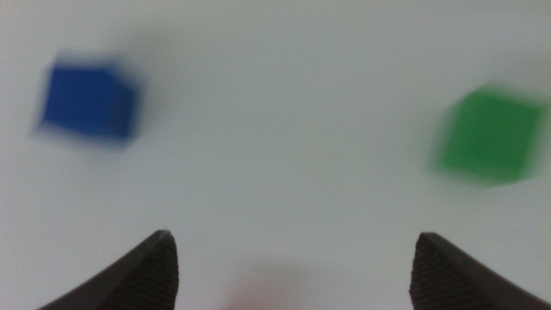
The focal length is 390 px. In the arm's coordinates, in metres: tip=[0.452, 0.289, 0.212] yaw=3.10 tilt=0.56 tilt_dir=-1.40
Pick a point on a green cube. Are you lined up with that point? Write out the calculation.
Green cube: pixel (496, 121)
Where the gripper would land: (317, 241)
Offset right in the image ≈ 0.120 m
Offset up in the image ≈ 0.079 m
Image right, in the arm's axes = (cos(yaw), sin(yaw)) = (cos(3.10), sin(3.10)) = (-0.999, 0.042)
Image up, in the arm's axes = (-sin(yaw), cos(yaw)) = (-0.042, -0.999)
Move = offset right * image right + offset up * image up = 0.120 * (-0.999, 0.042) + 0.079 * (-0.042, -0.999) = (-0.123, -0.074) m
Goal = tip + move = (0.452, 0.289) + (-0.123, -0.074) = (0.329, 0.215) m
Length of the move = sqrt((-0.123)^2 + (-0.074)^2) = 0.144 m
Lined up (within 0.02 m)? 0.144 >= 0.02, so no
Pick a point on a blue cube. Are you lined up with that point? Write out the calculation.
Blue cube: pixel (90, 108)
Where the gripper would land: (317, 241)
Offset right in the image ≈ -0.153 m
Offset up in the image ≈ 0.092 m
Image right, in the arm's axes = (cos(yaw), sin(yaw)) = (cos(3.10), sin(3.10)) = (-0.999, 0.042)
Image up, in the arm's axes = (-sin(yaw), cos(yaw)) = (-0.042, -0.999)
Move = offset right * image right + offset up * image up = -0.153 * (-0.999, 0.042) + 0.092 * (-0.042, -0.999) = (0.149, -0.098) m
Goal = tip + move = (0.452, 0.289) + (0.149, -0.098) = (0.601, 0.191) m
Length of the move = sqrt(0.149^2 + (-0.098)^2) = 0.178 m
Lined up (within 0.02 m)? 0.178 >= 0.02, so no
